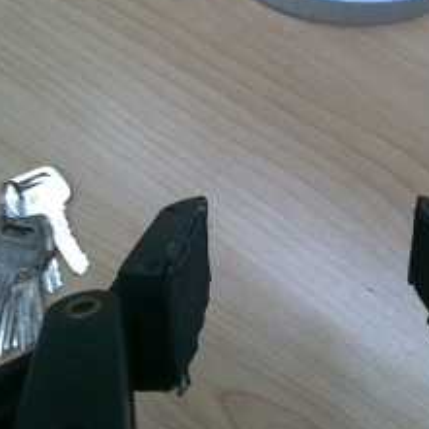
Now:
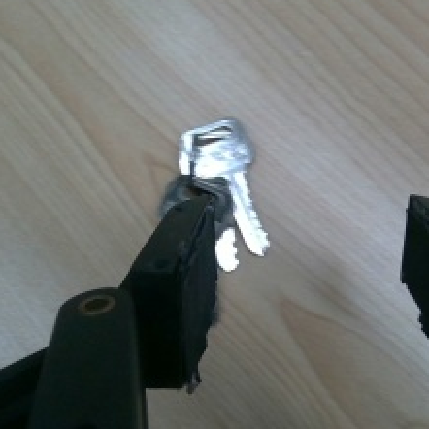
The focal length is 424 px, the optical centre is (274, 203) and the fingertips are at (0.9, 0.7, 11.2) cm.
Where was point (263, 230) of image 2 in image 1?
[83, 252]
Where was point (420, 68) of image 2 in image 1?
[209, 101]
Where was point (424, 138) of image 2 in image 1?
[216, 153]
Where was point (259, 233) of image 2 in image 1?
[79, 256]
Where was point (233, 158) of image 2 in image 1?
[53, 197]
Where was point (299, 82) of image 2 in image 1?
[109, 128]
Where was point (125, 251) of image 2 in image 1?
out of view
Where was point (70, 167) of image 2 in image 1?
out of view
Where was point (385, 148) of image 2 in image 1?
[184, 167]
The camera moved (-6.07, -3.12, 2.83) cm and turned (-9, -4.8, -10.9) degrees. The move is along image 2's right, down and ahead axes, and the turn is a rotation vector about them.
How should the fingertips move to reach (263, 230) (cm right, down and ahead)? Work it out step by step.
In image 1: (83, 252)
Lens distortion: small
With the camera's turn undone = (83, 252) rotated by (9, 4.8, 10.9) degrees = (125, 153)
Shift in x = 125 - 263 = -138 px
Pixels from centre = 125 - 274 = -149 px
Depth = (focal length * move right - pixels from centre * move ahead) / shift = (424 * (-6.07) - (-149) * 2.83) / (-138) = (-2573.68 - (-421.67)) / (-138) = -2152.01 / (-138) = 15.6 cm
Right of the camera = (x - centre x) * depth / focal length = (263 - 274) * 15.6 / 424 = -0.4 cm
Down from the camera = (y - centre y) * depth / focal length = (230 - 203) * 15.6 / 424 = 1.0 cm
Offset = (right, down, depth) - fingertips = (-0.4, 1.0, 15.6) - (0.9, 0.7, 11.2) = (-1.3, 0.3, 4.4) cm
Between the fingers? no
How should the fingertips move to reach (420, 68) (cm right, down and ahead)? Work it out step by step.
In image 1: (209, 101)
Lens distortion: small
With the camera's turn undone = (209, 101) rotated by (9, 4.8, 10.9) degrees = (270, 21)
Shift in x = 270 - 420 = -150 px
Pixels from centre = 270 - 274 = -4 px
Depth = (focal length * move right - pixels from centre * move ahead) / shift = (424 * (-6.07) - (-4) * 2.83) / (-150) = (-2573.68 - (-11.32)) / (-150) = -2562.36 / (-150) = 17.1 cm
Right of the camera = (x - centre x) * depth / focal length = (420 - 274) * 17.1 / 424 = 5.9 cm
Down from the camera = (y - centre y) * depth / focal length = (68 - 203) * 17.1 / 424 = -5.4 cm
Offset = (right, down, depth) - fingertips = (5.9, -5.4, 17.1) - (0.9, 0.7, 11.2) = (5.0, -6.1, 5.9) cm
Between the fingers? no
